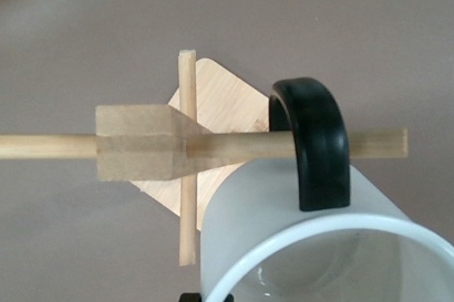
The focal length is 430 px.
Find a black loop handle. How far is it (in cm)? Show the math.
Pixel: (302, 106)
Opposite edges: (291, 80), (334, 207)
Span in pixels = sqrt((334 - 291)^2 + (207 - 80)^2) = 134 px
True span: about 4.5 cm
Depth = focal length * true span / span in pixels = 430 * 4.5 / 134 = 14.4 cm
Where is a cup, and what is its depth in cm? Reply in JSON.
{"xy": [354, 283], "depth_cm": 21.3}
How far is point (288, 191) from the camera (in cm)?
15.4
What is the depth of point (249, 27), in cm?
47.2
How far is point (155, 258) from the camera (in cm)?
48.6
